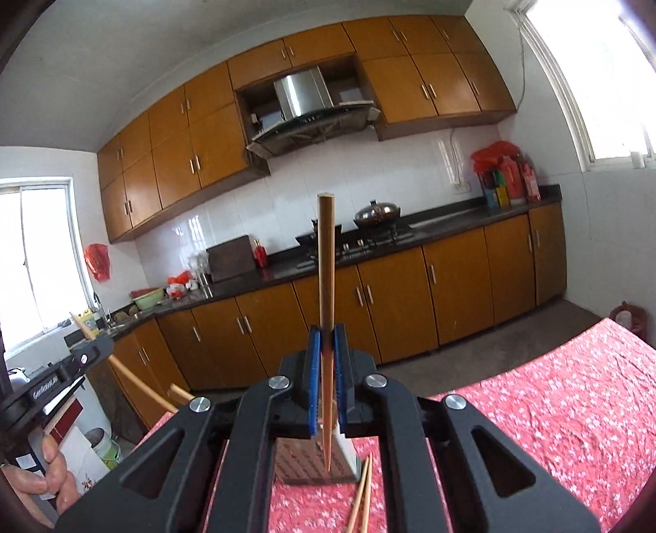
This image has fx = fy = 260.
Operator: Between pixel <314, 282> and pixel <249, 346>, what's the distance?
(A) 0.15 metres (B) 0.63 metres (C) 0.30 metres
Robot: (B) 0.63 metres
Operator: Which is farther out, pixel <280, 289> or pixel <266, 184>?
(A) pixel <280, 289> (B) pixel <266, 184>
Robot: (B) pixel <266, 184>
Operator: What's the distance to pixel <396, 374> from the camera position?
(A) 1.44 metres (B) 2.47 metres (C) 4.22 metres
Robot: (A) 1.44 metres
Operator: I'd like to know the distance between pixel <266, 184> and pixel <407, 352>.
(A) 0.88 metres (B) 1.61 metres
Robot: (B) 1.61 metres
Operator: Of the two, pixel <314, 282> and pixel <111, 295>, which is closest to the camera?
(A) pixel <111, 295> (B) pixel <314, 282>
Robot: (B) pixel <314, 282>
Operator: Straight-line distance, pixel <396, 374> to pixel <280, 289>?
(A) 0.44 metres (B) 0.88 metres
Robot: (B) 0.88 metres
